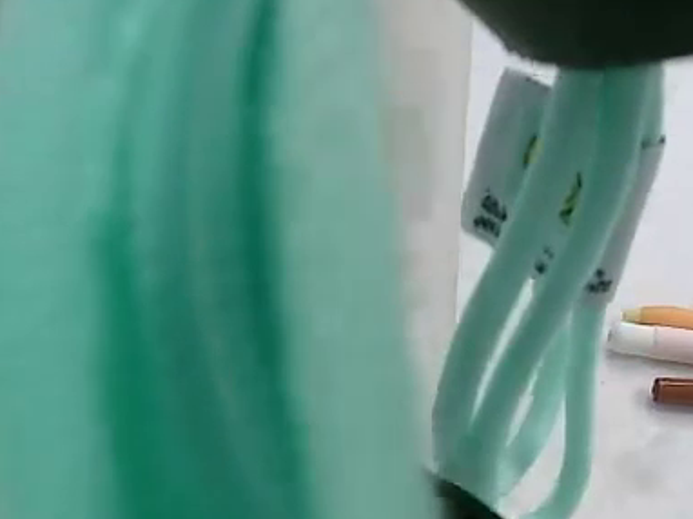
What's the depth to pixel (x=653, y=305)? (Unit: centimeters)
Approx. 30.0 cm
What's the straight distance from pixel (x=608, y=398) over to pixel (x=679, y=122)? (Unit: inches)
Approx. 6.9 in
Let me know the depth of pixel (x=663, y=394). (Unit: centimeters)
Approx. 27.1 cm
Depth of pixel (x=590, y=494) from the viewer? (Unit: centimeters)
Approx. 25.1 cm
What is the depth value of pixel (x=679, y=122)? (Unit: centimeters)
Approx. 39.2 cm
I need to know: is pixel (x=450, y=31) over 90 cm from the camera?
No
